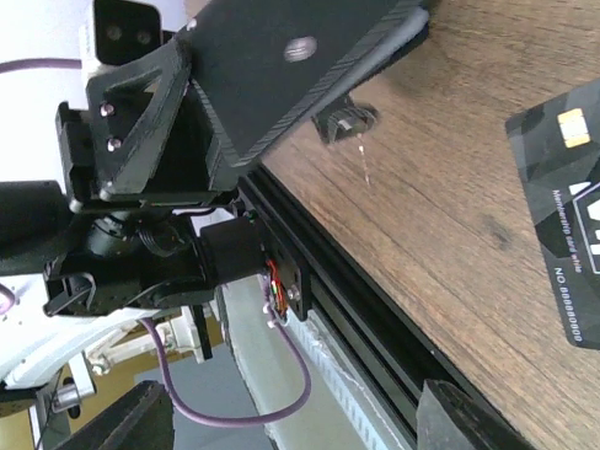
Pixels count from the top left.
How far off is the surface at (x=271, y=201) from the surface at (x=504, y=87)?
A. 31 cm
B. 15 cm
A.
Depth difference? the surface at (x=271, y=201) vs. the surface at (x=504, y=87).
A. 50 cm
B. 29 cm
B.
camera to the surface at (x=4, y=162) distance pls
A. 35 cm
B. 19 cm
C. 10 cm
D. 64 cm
D.
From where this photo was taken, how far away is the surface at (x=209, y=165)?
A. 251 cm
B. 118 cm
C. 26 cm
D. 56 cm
C.
